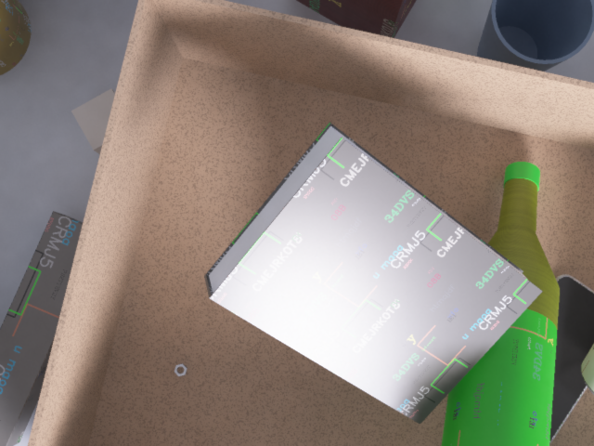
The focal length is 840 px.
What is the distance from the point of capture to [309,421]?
2.390ft

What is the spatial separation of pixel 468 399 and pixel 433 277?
9.7 centimetres

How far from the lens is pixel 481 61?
585mm

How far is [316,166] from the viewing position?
527mm

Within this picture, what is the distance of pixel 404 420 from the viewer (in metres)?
0.728

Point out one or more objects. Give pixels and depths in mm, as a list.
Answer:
- box (23, 341): 705 mm
- bottle (523, 351): 606 mm
- book (369, 278): 561 mm
- cup (536, 32): 742 mm

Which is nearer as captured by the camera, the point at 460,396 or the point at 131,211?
the point at 460,396

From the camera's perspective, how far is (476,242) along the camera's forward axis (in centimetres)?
56.6

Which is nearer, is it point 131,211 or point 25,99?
point 131,211

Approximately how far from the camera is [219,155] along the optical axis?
75.0 cm

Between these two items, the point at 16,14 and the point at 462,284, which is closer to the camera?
the point at 462,284

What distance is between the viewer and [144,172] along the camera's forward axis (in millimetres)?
708

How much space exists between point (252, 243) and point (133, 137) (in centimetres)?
16.2

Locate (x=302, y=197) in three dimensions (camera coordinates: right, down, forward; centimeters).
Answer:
(0.3, -1.6, 52.6)

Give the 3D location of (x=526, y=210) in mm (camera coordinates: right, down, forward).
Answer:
(191, -10, 694)

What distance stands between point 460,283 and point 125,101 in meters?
0.267

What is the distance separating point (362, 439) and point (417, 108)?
29.3cm

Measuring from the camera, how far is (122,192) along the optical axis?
2.135 ft
